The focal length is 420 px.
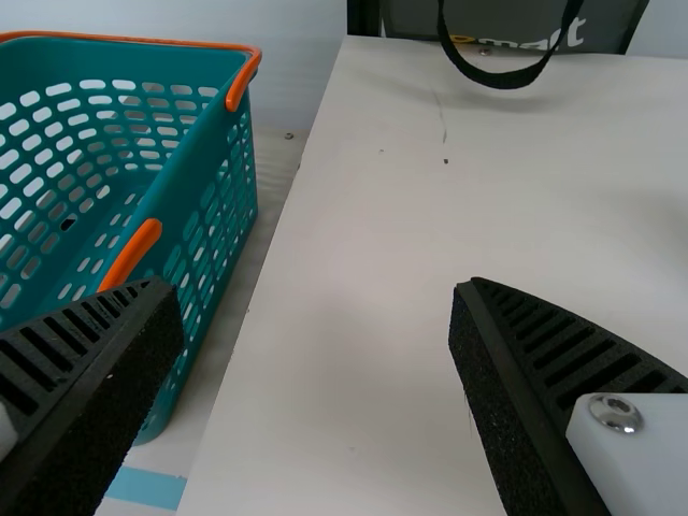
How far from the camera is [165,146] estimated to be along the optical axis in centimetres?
51.9

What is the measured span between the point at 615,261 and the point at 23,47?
1.865 feet

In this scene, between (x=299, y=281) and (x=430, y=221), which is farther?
(x=430, y=221)

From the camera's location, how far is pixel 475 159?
374 mm

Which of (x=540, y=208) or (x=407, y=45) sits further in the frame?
(x=407, y=45)

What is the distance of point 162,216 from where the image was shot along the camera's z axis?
0.892ft

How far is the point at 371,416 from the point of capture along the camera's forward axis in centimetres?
23.9

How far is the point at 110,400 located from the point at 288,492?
0.166m

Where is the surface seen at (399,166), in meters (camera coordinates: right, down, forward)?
(0.048, -0.075, 0.369)

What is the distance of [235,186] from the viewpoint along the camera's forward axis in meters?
0.415

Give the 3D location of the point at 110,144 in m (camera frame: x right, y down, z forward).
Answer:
(-0.289, -0.132, 0.513)

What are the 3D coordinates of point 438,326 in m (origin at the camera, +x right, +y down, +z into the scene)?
(0.061, 0.049, 0.273)

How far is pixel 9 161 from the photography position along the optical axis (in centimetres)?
41.1

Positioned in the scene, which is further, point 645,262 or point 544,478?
point 645,262

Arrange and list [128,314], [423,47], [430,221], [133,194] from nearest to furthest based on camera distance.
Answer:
1. [128,314]
2. [430,221]
3. [423,47]
4. [133,194]

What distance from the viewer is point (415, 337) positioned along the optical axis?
26.9 centimetres

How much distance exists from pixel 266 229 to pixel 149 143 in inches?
7.12

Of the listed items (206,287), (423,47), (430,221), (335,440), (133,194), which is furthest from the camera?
(133,194)

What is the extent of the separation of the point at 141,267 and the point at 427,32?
418 millimetres

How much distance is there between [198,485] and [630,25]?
1.992 ft

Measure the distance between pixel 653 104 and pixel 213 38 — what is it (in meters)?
0.663

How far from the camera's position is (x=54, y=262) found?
459mm

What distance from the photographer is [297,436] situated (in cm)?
23.2
